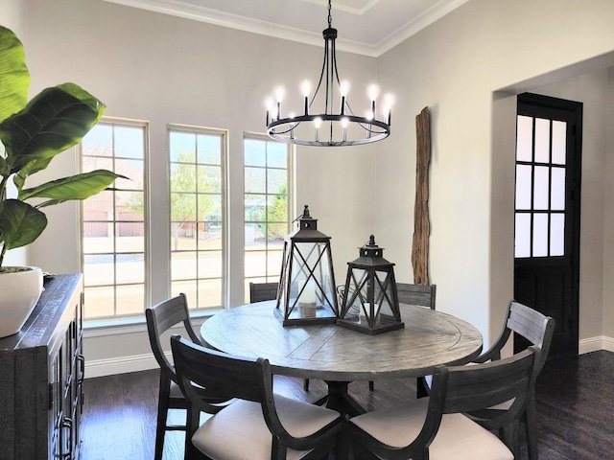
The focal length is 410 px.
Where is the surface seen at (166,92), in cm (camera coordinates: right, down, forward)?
(-120, -118, 354)

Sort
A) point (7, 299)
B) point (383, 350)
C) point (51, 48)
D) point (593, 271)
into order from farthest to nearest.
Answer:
1. point (593, 271)
2. point (51, 48)
3. point (383, 350)
4. point (7, 299)

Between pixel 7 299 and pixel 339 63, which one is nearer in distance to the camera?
pixel 7 299

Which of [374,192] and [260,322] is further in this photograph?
[374,192]

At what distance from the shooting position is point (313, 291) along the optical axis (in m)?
2.09

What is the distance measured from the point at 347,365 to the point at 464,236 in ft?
7.17

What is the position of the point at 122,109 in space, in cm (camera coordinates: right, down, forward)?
(-152, -99, 340)

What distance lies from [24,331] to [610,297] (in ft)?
15.5

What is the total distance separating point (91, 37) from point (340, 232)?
2.77 metres

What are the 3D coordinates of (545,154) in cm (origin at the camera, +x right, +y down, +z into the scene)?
(214, -67, 371)

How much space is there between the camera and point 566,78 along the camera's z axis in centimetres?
278

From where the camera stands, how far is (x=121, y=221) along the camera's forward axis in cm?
354

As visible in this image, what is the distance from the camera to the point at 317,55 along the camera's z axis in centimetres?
414

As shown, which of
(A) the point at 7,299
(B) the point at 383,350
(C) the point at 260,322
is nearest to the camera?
(A) the point at 7,299

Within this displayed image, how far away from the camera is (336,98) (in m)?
4.30

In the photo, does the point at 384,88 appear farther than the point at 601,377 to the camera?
Yes

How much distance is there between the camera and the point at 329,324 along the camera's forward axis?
2064mm

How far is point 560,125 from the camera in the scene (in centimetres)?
378

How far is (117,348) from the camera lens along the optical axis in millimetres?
3441

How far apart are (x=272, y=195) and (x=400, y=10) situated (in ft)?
6.62

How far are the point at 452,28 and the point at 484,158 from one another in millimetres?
1186

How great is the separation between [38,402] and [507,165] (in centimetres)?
322

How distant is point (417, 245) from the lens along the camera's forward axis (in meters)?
3.80
